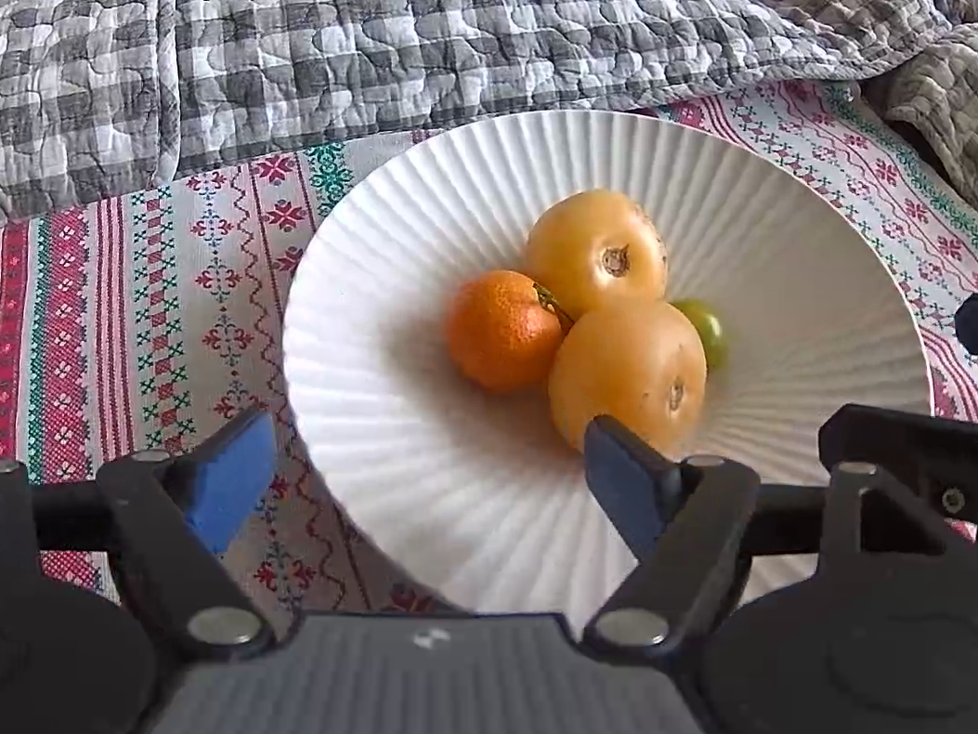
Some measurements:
Operator: Were the photo reflected across its horizontal midline, where would the white ribbed plate at (803, 225) end up, right or left?
Robot: right
Operator: Suppose the image is cut down the middle and the two halves trade places. Would the part of the white ribbed plate at (803, 225) then sit in the right-hand half?
Robot: no
